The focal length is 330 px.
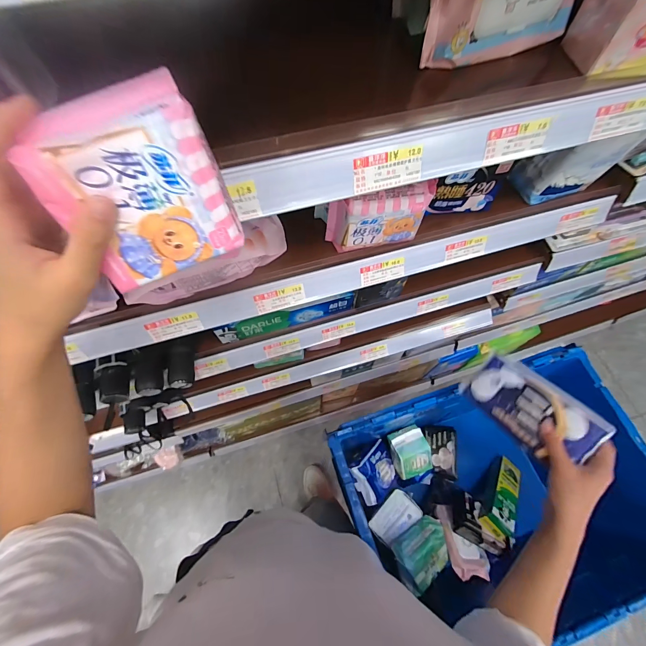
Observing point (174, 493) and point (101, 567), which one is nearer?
point (101, 567)

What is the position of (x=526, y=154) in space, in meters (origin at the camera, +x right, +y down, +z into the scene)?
(0.193, -0.160, 0.309)

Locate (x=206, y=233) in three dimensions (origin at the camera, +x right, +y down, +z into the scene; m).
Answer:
(-0.081, -0.062, 0.227)

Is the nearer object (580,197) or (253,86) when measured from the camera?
(253,86)

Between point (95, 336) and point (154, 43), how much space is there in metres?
0.330

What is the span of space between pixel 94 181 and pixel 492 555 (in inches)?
38.40

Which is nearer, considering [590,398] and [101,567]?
[101,567]

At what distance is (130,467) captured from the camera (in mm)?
1149

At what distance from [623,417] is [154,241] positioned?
35.11 inches

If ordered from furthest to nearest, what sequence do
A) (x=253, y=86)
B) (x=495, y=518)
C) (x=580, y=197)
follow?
(x=495, y=518), (x=580, y=197), (x=253, y=86)

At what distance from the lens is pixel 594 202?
48.0cm

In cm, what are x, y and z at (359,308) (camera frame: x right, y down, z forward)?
(6.6, -2.7, 58.8)

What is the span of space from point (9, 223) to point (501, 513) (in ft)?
3.088

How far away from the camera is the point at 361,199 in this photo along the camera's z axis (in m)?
0.345

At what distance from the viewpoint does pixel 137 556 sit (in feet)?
4.175

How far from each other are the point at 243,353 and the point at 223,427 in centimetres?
44.7

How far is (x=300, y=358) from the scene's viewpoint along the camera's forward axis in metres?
0.763

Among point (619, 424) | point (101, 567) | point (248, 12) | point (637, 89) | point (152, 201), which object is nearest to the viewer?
point (152, 201)

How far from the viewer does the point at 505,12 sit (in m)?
0.274

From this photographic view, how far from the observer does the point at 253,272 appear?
1.383 feet

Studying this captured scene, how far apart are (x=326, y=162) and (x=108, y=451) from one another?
43.39 inches

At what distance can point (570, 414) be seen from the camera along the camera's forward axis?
44.9 centimetres

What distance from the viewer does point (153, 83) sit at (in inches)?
7.09
